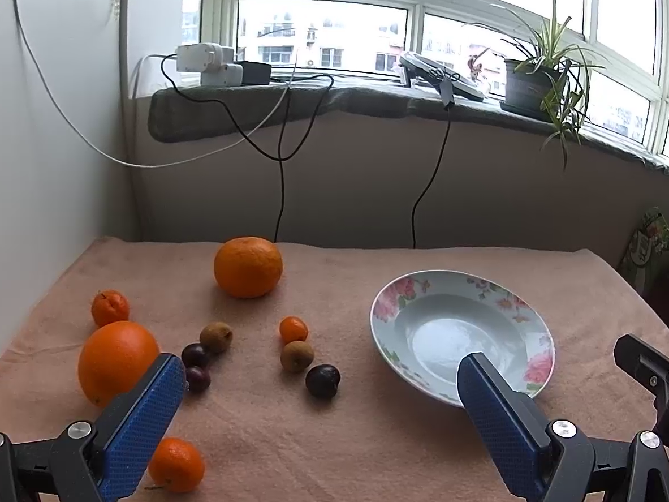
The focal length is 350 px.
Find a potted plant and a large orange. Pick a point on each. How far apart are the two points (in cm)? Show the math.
Potted plant: pixel (549, 84), depth ~ 46.8 cm
Large orange: pixel (247, 263), depth ~ 33.3 cm
Offset across the image ~ 57.5 cm
Depth offset = 46.8 - 33.3 = 13.5 cm
Total distance = sqrt(offset across the image**2 + depth offset**2) = sqrt(57.5**2 + 13.5**2) = 59.1 cm
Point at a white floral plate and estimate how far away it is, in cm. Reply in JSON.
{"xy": [430, 320], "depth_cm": 32.8}
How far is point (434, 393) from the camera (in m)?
0.226
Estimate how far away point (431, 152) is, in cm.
53.3
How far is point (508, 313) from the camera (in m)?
0.317
